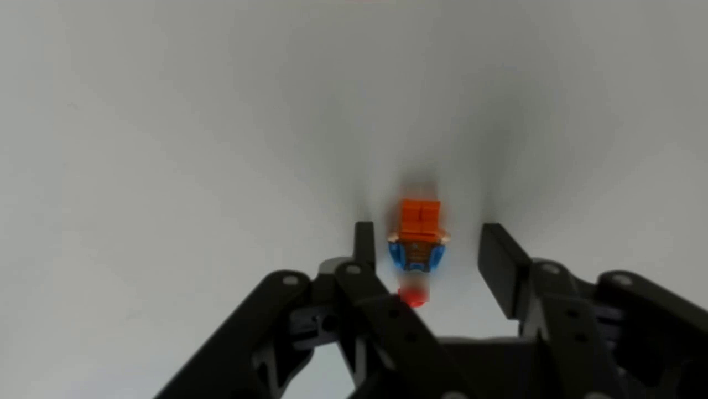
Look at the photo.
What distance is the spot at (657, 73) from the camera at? About 6.6in.
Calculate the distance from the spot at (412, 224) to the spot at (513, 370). About 3.2in.
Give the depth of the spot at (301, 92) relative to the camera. About 6.5in.
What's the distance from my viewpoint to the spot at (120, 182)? About 6.6in.
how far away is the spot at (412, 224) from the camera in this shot About 6.4in.
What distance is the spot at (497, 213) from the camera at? About 6.7in.
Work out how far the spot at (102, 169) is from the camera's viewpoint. About 6.6in.
